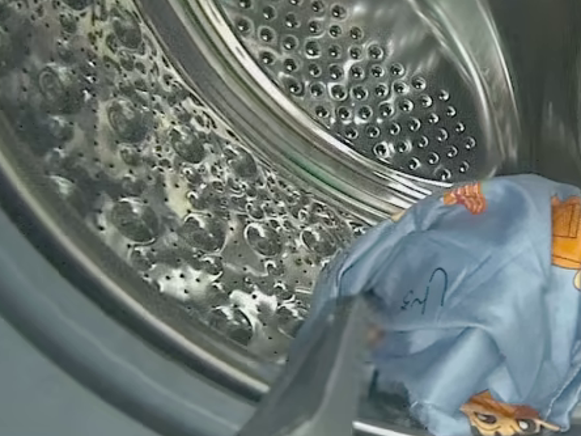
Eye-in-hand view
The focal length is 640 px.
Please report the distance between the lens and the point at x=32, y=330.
18.7 centimetres

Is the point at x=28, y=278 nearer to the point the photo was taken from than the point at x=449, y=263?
yes

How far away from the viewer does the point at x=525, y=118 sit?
40.5 centimetres

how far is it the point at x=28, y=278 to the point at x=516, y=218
15.6 centimetres

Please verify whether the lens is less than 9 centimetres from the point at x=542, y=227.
no

